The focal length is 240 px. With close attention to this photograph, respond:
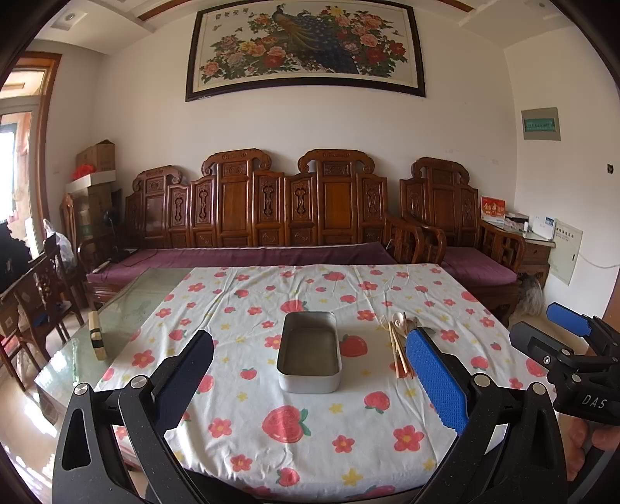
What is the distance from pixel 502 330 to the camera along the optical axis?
1.691 ft

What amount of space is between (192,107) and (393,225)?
5.605ft

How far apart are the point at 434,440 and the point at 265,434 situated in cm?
29.0

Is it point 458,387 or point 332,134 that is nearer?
point 458,387

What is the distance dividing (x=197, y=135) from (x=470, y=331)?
6.380 ft

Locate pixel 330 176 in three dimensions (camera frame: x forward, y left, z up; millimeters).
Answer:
(1519, -138, 580)

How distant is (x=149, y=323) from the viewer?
1.911 ft

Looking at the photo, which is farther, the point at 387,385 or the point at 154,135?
the point at 154,135

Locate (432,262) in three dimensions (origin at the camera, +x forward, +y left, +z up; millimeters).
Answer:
(1135, -644, 6)

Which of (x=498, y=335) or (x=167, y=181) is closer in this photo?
(x=498, y=335)

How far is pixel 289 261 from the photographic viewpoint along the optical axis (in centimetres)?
131.5

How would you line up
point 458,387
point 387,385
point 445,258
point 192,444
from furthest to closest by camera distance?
point 445,258 > point 387,385 > point 192,444 > point 458,387

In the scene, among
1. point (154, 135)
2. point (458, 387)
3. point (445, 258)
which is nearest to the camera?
point (458, 387)

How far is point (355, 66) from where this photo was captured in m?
1.24

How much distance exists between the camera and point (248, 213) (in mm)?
1566

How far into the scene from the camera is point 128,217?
156.6 centimetres

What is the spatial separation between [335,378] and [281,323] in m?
0.26

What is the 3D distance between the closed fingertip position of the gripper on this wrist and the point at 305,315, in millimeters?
461

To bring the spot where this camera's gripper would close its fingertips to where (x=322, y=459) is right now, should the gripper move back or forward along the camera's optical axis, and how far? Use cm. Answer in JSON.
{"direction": "forward", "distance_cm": 14.6}

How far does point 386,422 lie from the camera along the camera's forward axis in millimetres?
333

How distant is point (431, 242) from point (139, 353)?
1.37m

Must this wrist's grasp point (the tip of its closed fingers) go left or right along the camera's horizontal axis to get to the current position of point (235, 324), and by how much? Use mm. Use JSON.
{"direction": "left", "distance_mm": 200}

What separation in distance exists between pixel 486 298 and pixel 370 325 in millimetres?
938

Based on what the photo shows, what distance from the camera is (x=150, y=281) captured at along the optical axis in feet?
2.76

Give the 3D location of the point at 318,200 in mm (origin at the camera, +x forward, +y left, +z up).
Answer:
(1544, -57, 419)

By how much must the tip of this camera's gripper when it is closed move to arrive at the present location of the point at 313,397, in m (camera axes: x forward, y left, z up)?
(0.269, -0.008, -0.216)

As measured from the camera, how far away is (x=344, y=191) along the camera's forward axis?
153.4 cm
